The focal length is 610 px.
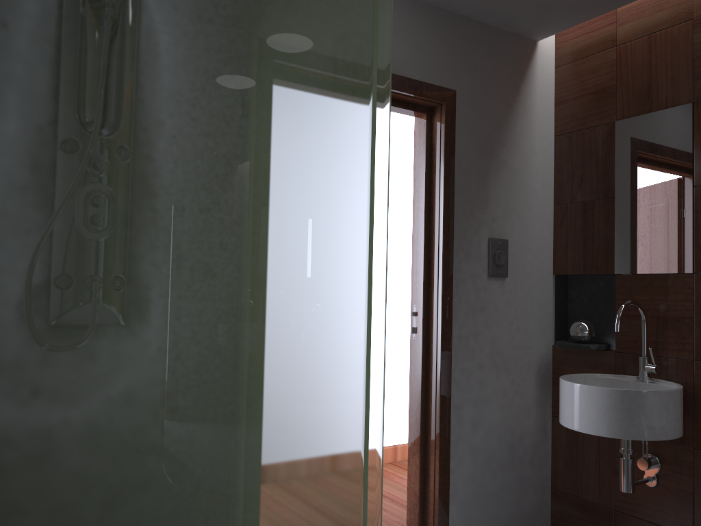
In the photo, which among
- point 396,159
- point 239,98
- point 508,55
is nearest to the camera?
point 239,98

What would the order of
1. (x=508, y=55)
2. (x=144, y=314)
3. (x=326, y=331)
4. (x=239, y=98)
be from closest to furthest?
(x=144, y=314)
(x=239, y=98)
(x=326, y=331)
(x=508, y=55)

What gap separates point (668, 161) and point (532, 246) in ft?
2.08

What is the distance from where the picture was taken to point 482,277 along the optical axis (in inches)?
99.2

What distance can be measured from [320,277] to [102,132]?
485 millimetres

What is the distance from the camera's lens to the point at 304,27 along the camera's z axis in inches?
48.6

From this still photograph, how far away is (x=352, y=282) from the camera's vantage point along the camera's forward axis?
4.21ft

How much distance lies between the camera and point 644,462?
90.4 inches

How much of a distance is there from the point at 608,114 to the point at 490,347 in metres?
1.10

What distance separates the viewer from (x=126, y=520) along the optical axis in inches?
40.3

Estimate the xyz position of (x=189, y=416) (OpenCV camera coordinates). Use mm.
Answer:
(-287, 274, 1087)

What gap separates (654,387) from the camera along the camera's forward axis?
7.39 feet

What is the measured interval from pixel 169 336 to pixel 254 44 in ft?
1.89

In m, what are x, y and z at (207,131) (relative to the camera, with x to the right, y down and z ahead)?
(-0.26, -0.24, 1.12)

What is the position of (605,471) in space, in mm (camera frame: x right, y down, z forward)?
(1049, 857, 2496)

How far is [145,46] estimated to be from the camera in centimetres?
106

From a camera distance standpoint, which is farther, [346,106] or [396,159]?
[396,159]

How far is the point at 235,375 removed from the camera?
1136 mm

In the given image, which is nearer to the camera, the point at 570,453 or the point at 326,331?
the point at 326,331

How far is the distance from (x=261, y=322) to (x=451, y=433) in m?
1.48

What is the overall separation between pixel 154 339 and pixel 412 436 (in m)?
1.63

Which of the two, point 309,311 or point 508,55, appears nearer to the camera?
point 309,311

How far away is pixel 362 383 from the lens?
1288 mm
